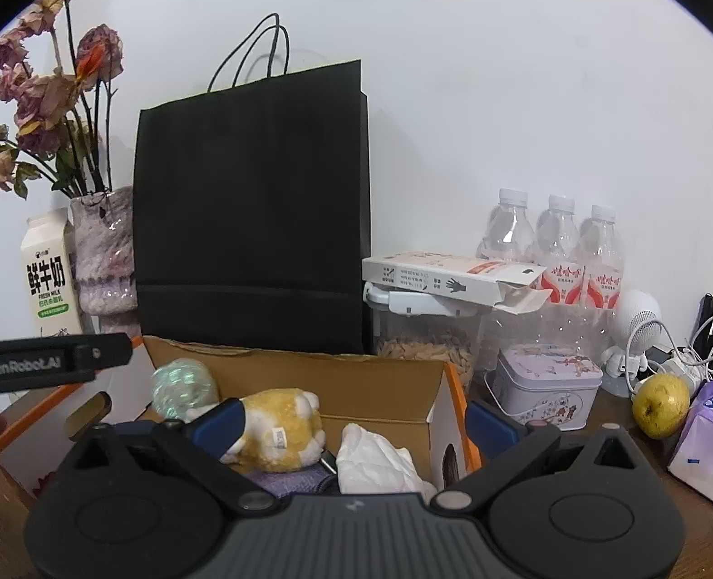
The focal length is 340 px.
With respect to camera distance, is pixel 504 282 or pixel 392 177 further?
pixel 392 177

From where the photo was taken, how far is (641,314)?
294 mm

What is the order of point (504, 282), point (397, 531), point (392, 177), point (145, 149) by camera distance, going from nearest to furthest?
point (397, 531) < point (504, 282) < point (145, 149) < point (392, 177)

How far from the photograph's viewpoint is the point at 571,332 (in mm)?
327

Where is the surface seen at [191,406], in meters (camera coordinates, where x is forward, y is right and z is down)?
(0.268, -0.151, 0.103)

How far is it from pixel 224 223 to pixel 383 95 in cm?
22.7

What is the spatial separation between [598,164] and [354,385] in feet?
1.284

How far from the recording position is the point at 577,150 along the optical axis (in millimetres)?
321

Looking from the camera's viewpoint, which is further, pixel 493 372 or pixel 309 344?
pixel 493 372

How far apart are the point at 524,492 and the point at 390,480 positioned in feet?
0.481

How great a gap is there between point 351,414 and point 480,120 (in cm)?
34.7

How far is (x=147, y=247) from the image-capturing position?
0.994 ft

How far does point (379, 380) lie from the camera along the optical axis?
28.8cm

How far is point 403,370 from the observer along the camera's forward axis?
28.3 cm

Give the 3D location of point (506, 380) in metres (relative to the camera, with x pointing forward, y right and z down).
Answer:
(0.288, 0.142, 0.084)

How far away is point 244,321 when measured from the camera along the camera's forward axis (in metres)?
0.304

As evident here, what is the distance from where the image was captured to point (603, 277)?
0.309 metres

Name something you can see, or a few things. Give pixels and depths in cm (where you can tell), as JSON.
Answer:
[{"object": "yellow pear", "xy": [661, 404]}, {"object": "printed tin", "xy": [549, 385], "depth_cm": 25.8}, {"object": "table", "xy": [690, 498]}, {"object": "crumpled white plastic bag", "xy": [378, 461], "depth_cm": 19.3}, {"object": "yellow-and-white plush toy", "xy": [277, 424], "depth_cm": 17.6}, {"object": "black paper bag", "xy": [250, 212], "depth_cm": 28.0}]
